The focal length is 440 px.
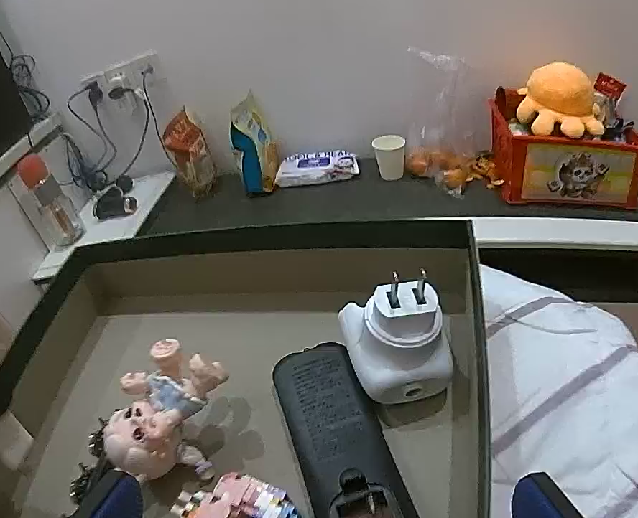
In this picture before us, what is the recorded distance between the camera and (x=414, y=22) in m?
0.871

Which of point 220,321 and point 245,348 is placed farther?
point 220,321

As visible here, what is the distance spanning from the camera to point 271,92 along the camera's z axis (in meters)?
1.027

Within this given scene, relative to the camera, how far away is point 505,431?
19.6 cm

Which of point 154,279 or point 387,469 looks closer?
point 387,469

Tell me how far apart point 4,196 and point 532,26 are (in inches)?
50.59

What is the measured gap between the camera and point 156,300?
0.311 m

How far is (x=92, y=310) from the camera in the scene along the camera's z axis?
0.317m

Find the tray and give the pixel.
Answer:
[477, 434]

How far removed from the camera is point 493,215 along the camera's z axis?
0.852 metres

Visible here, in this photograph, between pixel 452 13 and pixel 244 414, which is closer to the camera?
pixel 244 414

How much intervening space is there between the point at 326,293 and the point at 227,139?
36.90 inches

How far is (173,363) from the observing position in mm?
203

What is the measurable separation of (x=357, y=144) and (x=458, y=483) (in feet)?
3.255

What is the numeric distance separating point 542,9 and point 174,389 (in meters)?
1.032

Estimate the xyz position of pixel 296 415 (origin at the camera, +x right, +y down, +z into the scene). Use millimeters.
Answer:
(-12, 78, 212)

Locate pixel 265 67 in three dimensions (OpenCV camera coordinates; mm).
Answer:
(-125, -463, 989)

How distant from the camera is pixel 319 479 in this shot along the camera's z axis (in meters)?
0.180
